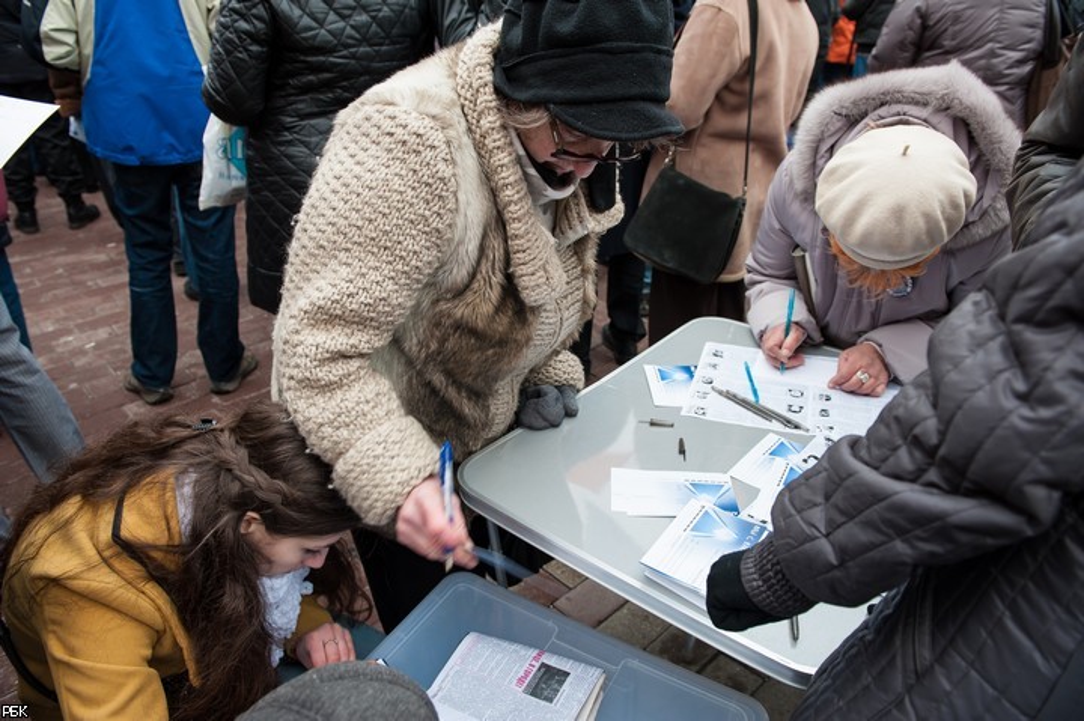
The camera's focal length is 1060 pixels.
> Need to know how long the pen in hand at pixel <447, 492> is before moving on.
0.16 m
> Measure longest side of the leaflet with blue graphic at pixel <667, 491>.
0.18 m
